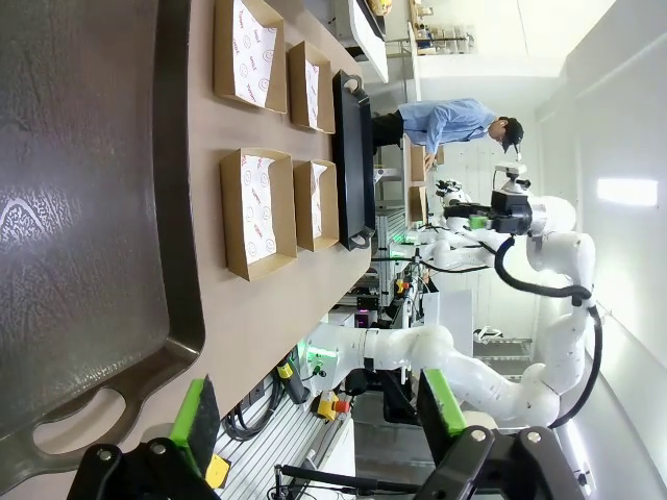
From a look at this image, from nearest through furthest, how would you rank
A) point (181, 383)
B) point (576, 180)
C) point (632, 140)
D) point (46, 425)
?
1. point (46, 425)
2. point (181, 383)
3. point (632, 140)
4. point (576, 180)

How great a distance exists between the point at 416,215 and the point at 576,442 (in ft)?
9.06

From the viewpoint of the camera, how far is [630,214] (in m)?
2.33

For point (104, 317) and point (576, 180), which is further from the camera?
point (576, 180)

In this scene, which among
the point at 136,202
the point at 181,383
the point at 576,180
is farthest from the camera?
the point at 576,180

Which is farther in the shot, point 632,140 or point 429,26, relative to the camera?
point 429,26

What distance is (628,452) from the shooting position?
1.91 metres

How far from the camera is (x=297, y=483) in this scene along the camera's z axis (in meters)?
0.73

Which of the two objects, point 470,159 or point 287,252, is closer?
point 287,252

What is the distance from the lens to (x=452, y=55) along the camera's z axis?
12.341 feet

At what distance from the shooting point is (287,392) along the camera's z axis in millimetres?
862

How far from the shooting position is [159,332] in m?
0.30

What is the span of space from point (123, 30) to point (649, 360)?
310.9 cm

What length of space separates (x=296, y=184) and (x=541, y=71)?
4222 millimetres

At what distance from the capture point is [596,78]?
260.6 cm

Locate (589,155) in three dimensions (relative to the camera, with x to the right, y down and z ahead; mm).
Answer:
(2511, -970, 3002)

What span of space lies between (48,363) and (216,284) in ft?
0.69

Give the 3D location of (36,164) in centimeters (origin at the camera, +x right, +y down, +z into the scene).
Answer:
(-18.7, -5.7, 18.1)

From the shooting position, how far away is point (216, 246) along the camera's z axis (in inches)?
15.29

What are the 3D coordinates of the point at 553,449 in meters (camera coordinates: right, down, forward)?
(0.057, 0.050, 0.076)

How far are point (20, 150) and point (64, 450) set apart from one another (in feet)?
0.65

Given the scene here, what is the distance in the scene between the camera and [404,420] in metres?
3.53

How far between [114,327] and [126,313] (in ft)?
0.06
